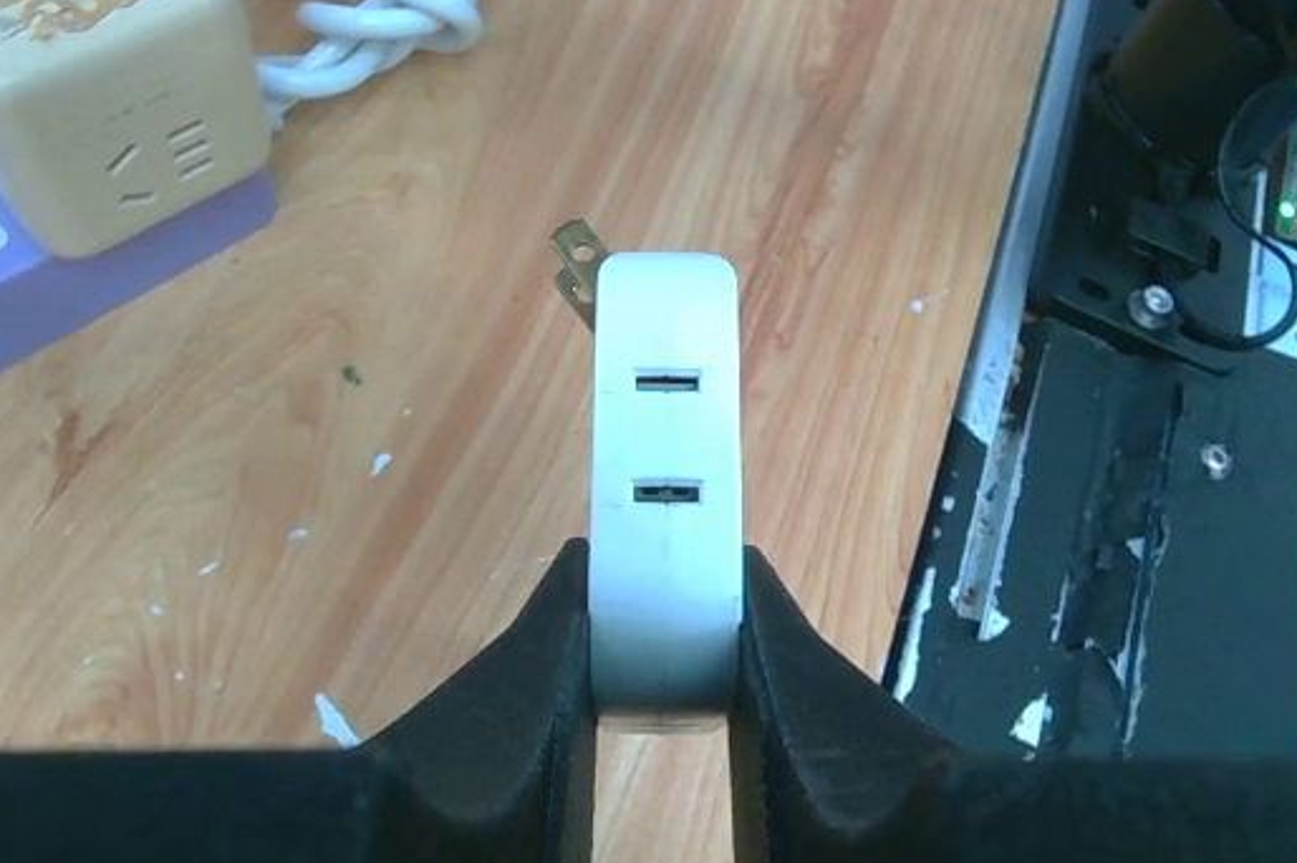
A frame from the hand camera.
the white plug at <669, 551>, width
Use centimetres.
1.6 cm
How long is the white plug at <669, 551> at its longest point?
A. 2.5 cm B. 5.2 cm C. 1.2 cm
B.
Depth estimate for the white plug at <669, 551>, please.
A. 6.7 cm B. 11.5 cm
B.
